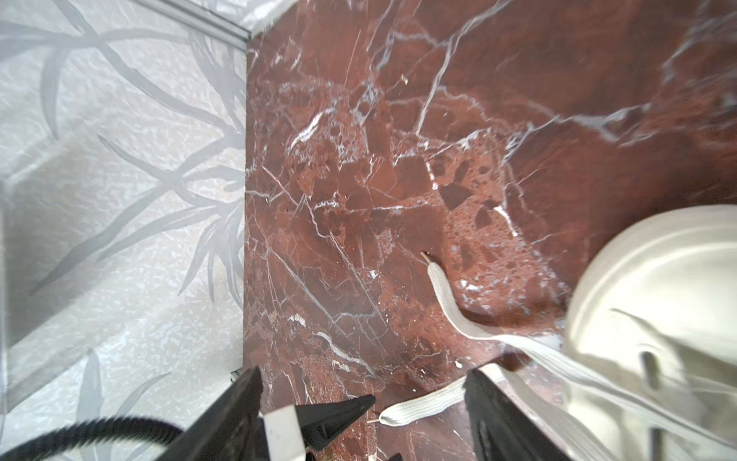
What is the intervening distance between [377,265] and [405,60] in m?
0.210

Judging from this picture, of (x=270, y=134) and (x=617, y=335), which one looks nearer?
(x=617, y=335)

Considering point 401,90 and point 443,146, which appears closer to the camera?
point 443,146

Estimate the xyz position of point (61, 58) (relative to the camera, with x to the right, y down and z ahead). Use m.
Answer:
(-0.459, -0.252, 0.400)

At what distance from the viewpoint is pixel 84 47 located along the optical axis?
1.362ft

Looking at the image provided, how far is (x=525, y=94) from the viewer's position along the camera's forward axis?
19.9 centimetres

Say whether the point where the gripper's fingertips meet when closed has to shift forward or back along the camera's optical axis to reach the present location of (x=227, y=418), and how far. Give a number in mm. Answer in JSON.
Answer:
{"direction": "back", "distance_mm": 23}

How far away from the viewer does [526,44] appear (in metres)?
0.198

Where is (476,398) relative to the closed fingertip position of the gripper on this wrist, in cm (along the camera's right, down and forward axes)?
(3.9, 0.0, -1.1)

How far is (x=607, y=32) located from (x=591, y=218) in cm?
11.2

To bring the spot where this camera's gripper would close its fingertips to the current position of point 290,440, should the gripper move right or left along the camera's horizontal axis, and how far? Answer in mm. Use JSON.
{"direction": "left", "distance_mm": 41}

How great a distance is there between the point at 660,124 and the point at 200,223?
0.666 meters

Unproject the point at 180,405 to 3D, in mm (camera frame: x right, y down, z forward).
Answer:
(-401, 365, 584)

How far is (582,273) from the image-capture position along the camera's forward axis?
0.180 m

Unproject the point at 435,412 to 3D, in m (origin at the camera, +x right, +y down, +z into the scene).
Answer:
(0.077, 0.170, 0.262)

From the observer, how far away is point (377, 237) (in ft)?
1.008

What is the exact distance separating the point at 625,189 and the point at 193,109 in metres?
0.657

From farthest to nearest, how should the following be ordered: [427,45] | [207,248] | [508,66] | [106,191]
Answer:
[207,248], [106,191], [427,45], [508,66]

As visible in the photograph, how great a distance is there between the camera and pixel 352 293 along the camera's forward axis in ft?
1.118

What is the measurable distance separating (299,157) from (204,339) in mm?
471

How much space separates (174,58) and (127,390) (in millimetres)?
613

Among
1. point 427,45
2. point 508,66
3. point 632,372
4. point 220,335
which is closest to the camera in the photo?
point 632,372

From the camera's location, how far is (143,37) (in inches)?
18.20

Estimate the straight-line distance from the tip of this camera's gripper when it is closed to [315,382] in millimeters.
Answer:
360

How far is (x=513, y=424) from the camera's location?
0.067 m

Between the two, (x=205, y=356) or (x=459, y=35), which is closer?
(x=459, y=35)

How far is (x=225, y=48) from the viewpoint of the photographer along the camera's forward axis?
1.814ft
